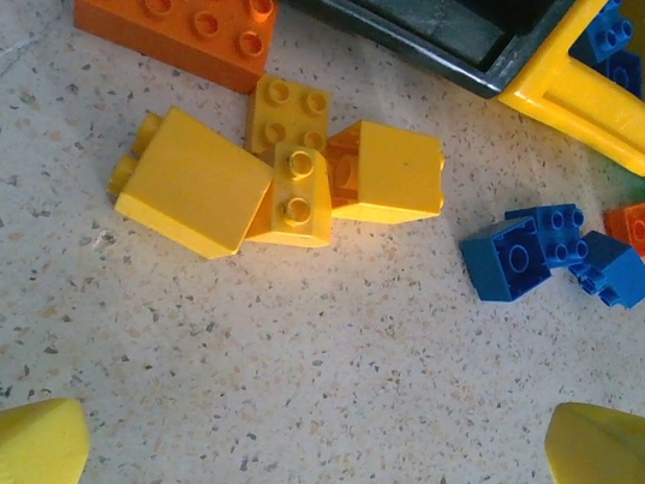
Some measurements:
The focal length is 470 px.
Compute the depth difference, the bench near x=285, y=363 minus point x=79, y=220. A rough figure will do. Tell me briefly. 30 millimetres farther.
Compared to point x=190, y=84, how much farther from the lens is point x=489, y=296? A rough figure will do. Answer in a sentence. That's about 49 millimetres.
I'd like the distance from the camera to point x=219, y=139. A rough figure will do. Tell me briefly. Approximately 146 millimetres.
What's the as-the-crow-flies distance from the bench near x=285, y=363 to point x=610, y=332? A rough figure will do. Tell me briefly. Close to 215 millimetres.
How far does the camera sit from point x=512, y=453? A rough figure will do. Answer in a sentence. It's roughly 239 millimetres from the lens.
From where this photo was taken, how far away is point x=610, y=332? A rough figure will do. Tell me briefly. About 285 millimetres from the camera.
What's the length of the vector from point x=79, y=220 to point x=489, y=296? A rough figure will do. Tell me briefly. About 179 millimetres apart.
